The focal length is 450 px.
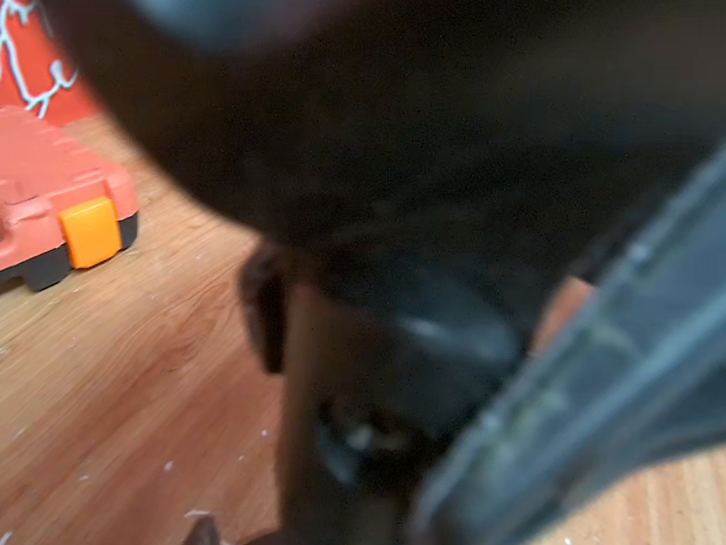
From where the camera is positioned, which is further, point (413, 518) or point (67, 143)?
point (67, 143)

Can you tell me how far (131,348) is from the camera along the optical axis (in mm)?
250

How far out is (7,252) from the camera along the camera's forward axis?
239 millimetres

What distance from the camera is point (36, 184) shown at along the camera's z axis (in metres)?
0.264

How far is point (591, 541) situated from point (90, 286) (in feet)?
1.009

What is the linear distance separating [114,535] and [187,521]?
3.0cm

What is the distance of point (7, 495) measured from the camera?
0.575 ft

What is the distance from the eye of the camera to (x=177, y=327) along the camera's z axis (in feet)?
0.879

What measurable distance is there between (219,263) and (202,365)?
0.096 m

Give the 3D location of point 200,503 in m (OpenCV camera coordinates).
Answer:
(-0.072, 0.095, 0.190)

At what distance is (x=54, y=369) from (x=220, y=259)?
13.3 centimetres

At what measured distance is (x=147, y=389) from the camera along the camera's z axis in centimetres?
23.0

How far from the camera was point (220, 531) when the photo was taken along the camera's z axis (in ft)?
0.601

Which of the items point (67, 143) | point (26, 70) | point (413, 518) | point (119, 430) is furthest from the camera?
point (26, 70)

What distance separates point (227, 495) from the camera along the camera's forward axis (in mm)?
195

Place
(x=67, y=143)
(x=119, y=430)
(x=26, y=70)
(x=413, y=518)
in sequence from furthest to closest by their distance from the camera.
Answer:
1. (x=26, y=70)
2. (x=67, y=143)
3. (x=119, y=430)
4. (x=413, y=518)

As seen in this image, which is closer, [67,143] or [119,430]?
[119,430]

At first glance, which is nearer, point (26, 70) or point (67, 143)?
point (67, 143)

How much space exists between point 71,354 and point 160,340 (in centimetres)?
4.9

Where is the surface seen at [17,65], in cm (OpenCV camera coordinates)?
(-38.2, -21.5, 45.2)

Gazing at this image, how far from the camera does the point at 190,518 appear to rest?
184 mm

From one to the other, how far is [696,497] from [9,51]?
65.9cm

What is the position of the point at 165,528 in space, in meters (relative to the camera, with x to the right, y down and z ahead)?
(-0.083, 0.101, 0.179)
